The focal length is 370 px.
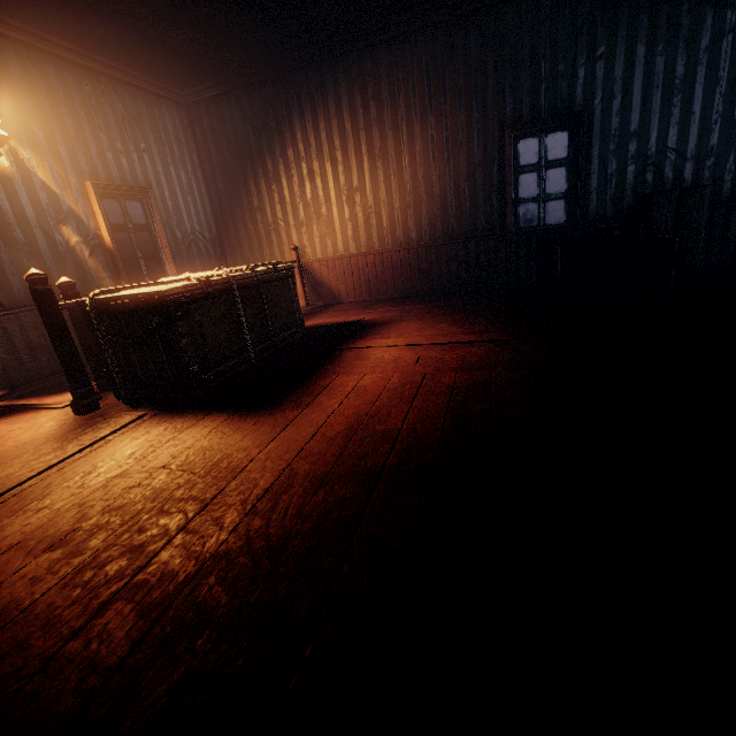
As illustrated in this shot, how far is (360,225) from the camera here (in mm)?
6473

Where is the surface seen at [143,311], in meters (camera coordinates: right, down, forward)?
(-1.79, -0.45, 2.93)

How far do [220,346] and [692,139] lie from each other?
6.42 m

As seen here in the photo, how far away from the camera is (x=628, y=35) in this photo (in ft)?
15.3

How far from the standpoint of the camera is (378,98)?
5.71 meters

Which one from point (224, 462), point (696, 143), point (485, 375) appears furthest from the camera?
point (696, 143)

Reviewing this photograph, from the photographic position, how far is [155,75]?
5.83 metres

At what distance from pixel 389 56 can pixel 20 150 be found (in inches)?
197

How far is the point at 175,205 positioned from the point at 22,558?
21.0ft

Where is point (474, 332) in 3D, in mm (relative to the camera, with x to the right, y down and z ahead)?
(1086, -358, 3756)

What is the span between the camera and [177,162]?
21.2 feet

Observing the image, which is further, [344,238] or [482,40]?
[344,238]

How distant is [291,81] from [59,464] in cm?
650

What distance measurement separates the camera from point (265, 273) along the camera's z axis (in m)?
4.02

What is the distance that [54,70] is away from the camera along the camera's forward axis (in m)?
4.68

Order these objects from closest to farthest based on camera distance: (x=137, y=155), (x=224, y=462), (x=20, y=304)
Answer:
(x=224, y=462), (x=20, y=304), (x=137, y=155)

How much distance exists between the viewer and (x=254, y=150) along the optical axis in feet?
21.6

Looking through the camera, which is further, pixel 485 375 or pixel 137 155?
pixel 137 155

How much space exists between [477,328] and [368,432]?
2295mm

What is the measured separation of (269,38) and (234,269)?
3.95 metres

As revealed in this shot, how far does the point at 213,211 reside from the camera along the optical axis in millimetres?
7227

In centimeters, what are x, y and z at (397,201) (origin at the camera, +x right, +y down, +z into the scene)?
(49, -278, 616)

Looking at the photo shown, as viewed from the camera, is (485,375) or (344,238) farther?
(344,238)
